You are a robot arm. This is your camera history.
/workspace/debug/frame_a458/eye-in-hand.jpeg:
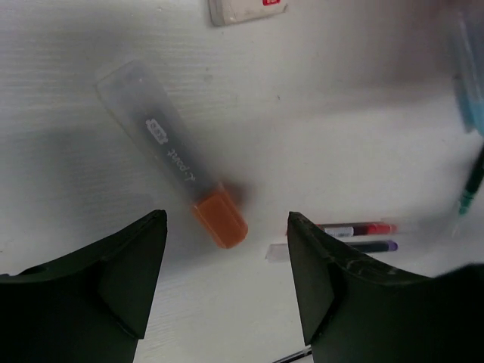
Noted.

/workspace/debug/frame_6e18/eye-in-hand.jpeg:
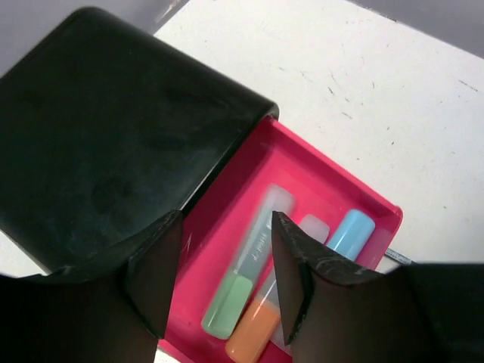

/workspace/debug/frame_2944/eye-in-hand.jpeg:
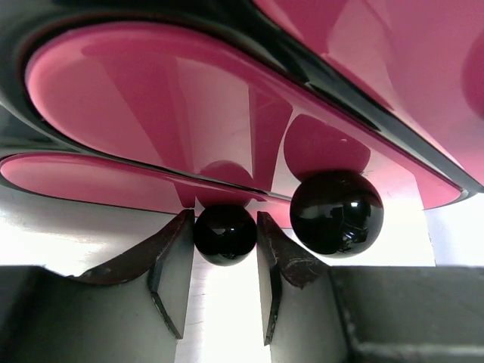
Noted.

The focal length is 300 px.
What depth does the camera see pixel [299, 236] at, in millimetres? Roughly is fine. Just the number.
105
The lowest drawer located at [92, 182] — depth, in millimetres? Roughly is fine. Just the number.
112
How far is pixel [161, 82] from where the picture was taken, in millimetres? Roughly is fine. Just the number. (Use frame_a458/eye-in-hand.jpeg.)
135
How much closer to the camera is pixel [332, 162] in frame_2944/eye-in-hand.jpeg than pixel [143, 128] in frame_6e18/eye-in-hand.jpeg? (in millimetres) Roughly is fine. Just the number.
110
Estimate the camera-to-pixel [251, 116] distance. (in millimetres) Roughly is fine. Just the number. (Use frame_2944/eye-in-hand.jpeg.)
69
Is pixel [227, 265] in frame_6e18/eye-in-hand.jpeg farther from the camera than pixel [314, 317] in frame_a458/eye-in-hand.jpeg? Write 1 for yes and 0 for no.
1
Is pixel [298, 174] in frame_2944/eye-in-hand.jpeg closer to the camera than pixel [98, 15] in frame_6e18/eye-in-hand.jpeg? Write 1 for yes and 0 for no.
1
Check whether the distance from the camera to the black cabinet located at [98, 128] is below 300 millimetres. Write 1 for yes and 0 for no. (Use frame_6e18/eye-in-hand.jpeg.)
1
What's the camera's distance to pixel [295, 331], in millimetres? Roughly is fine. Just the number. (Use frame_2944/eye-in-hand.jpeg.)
59
